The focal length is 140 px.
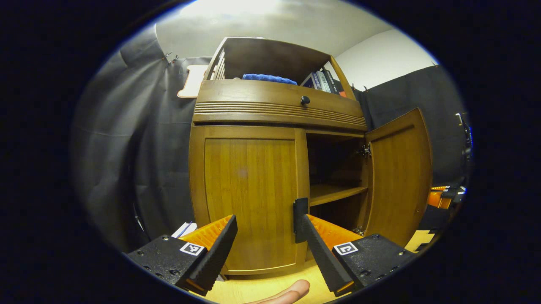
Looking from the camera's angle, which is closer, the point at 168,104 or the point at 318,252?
the point at 318,252

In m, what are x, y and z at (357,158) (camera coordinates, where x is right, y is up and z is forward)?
(0.326, -0.020, 0.425)

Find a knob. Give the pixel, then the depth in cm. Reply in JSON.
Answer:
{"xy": [304, 100], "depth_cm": 31.3}

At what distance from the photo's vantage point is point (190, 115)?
23.05 inches

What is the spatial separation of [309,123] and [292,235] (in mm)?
325

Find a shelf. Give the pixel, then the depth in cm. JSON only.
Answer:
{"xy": [334, 192], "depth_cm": 39.6}

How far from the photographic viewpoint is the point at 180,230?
0.952ft

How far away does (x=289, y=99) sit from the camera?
324 millimetres

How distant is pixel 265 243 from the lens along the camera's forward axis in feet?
0.856

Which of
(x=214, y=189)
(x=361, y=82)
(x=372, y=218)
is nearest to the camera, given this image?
(x=214, y=189)

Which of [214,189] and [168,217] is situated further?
[168,217]

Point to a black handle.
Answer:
[300, 219]

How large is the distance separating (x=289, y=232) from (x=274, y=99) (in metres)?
0.377

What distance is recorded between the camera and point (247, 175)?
0.893 feet

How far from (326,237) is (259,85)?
1.235ft

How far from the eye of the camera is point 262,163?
284 mm

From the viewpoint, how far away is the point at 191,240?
0.244 feet

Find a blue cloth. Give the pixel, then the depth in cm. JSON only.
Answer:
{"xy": [268, 78], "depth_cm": 34.7}

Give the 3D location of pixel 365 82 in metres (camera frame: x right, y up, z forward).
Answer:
(0.985, 0.844, 0.932)

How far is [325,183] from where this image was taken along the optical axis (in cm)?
58.6

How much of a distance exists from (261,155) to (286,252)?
0.306m

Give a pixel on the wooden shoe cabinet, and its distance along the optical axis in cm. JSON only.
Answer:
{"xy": [279, 107], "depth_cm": 31.0}
